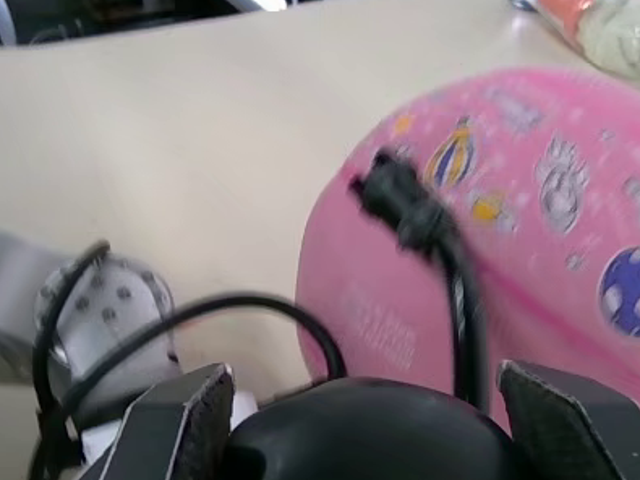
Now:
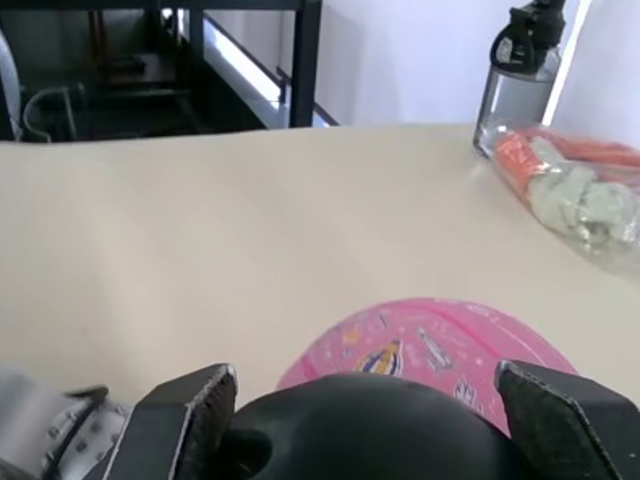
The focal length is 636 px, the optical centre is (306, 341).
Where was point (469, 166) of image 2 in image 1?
[505, 21]
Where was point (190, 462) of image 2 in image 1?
on the gripper
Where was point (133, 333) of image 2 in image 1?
[140, 216]
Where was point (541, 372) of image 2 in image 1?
on the gripper
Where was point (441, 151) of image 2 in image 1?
[471, 9]
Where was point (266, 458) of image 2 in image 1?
on the gripper
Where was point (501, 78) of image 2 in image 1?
out of view
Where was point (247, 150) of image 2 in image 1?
[252, 28]
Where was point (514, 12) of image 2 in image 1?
out of view
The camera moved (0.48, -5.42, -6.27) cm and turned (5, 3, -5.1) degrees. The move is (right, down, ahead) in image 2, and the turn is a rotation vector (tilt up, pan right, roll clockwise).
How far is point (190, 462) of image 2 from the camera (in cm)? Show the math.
Match in image 1: it moves with the camera, so can't triangulate
Depth by eye ≈ 7.2 cm
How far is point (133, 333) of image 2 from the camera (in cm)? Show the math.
Match in image 1: (140, 216)
Lens distortion: small
Without the rotation = (140, 216) rotated by (-5, -3, 5.1) degrees = (116, 256)
Parallax in y = 256 − 333 = -77 px
Pixels from centre = 256 − 341 = -85 px
Depth = (focal length × move down − pixels from centre × move ahead) ÷ parallax = (636 × (-5.42) − (-85) × (-6.27)) ÷ (-77) = (-3447.12 − 532.95) ÷ (-77) = -3980.07 ÷ (-77) = 51.7 cm
